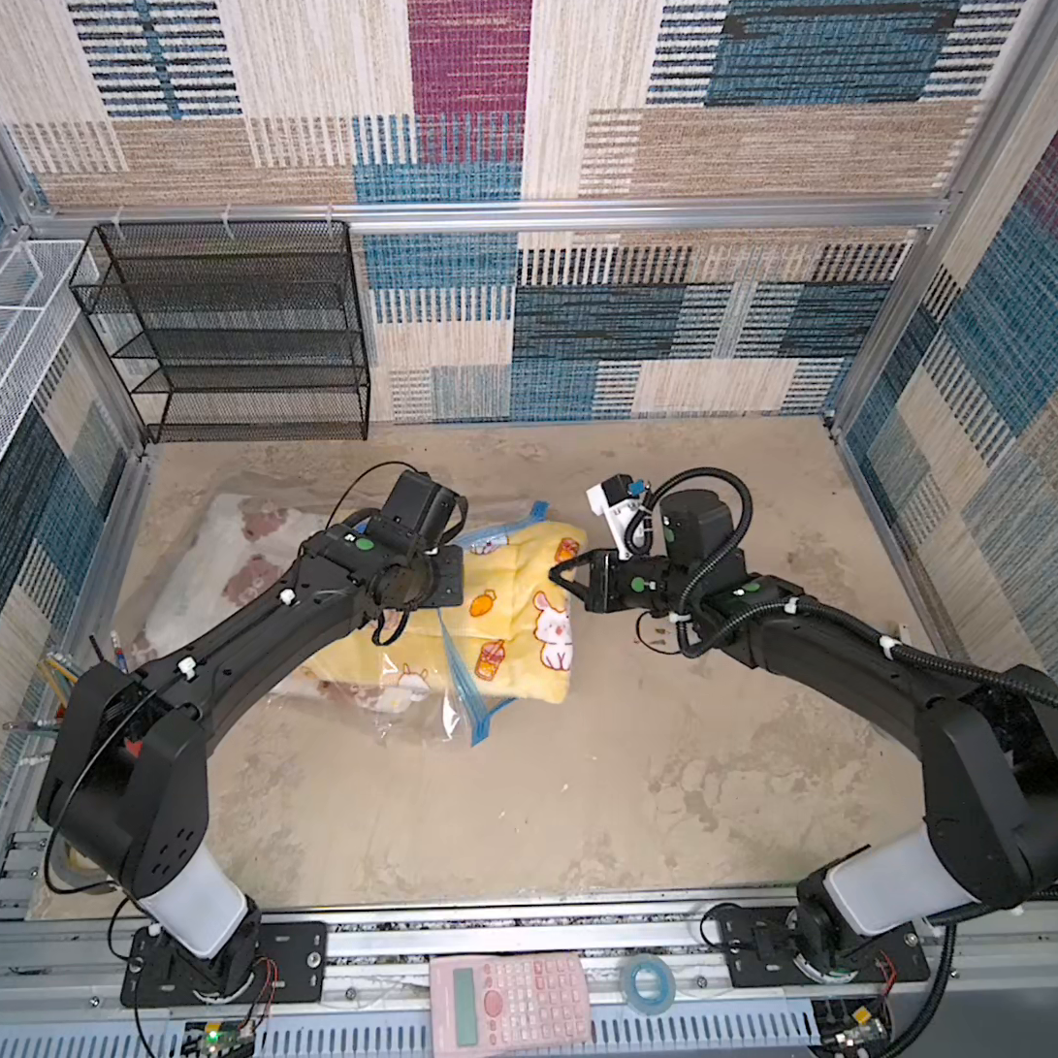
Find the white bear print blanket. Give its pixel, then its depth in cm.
(242, 538), 104.4 cm
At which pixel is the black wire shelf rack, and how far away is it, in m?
(249, 329), 1.119 m
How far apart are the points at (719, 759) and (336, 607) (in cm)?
55.8
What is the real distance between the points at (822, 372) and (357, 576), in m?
0.95
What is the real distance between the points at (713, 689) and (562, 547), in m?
0.29
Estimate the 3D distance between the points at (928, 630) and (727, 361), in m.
0.49
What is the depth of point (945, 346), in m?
1.00
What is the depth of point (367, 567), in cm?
60.5
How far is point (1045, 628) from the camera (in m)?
0.84
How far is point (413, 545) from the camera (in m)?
0.67
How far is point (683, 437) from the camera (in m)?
1.21
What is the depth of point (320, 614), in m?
0.57
